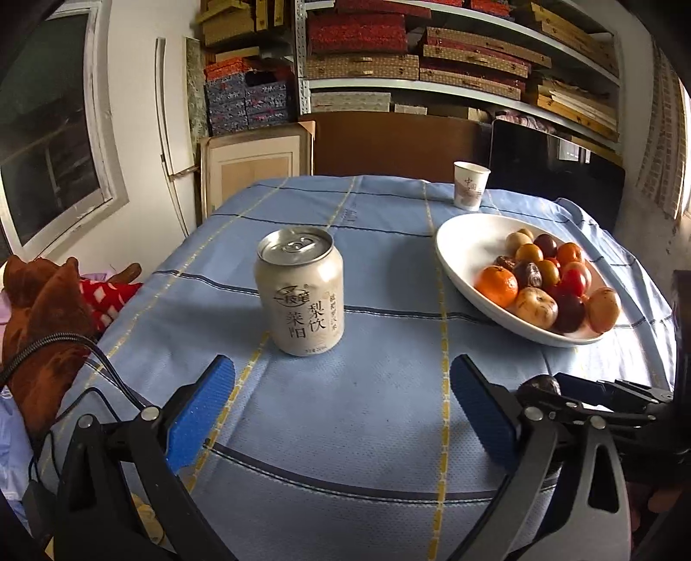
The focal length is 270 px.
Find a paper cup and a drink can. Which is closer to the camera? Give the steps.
Paper cup: pixel (471, 184), depth ~ 42.4 cm
Drink can: pixel (301, 291), depth ~ 16.8 cm
Depths: 16.8 < 42.4
Closer: drink can
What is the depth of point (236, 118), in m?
1.217
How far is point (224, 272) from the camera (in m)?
0.306
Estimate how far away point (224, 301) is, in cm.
26.7
